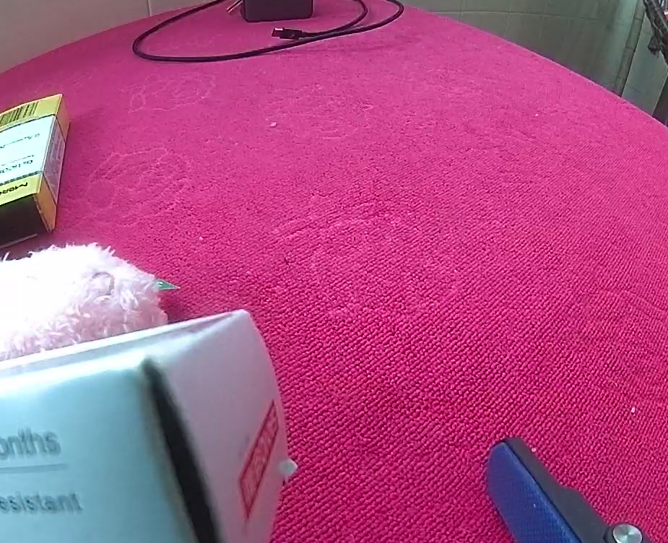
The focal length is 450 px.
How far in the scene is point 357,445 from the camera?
113 mm

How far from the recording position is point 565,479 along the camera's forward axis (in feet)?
0.350

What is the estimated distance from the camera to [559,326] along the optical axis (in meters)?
0.145

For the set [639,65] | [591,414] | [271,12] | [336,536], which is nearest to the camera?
[336,536]

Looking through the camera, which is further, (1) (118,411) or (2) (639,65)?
(2) (639,65)

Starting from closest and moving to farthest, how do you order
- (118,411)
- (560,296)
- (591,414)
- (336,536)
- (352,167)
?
(118,411) < (336,536) < (591,414) < (560,296) < (352,167)

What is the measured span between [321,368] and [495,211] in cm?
11.1

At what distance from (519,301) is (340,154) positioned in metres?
0.109

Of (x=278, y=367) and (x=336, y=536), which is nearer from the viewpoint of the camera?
(x=336, y=536)

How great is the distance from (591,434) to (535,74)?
0.311 meters

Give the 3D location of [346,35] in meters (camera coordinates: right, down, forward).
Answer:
(0.014, -0.205, 0.347)

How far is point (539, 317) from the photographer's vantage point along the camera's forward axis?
5.82 inches

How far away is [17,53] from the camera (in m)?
0.326

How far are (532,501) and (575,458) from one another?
43mm

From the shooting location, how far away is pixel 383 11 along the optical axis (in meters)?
0.416

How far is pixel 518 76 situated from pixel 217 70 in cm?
23.0

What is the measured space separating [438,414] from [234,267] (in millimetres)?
85

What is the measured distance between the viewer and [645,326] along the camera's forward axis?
0.148 meters

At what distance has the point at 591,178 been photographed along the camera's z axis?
21.7cm

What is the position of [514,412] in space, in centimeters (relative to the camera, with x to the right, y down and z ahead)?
(5.5, 4.1, 12.2)

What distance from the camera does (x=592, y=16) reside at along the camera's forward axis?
1.162 meters

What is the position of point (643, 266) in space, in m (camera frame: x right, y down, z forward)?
(0.144, -0.006, 0.171)

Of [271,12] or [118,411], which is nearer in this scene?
[118,411]
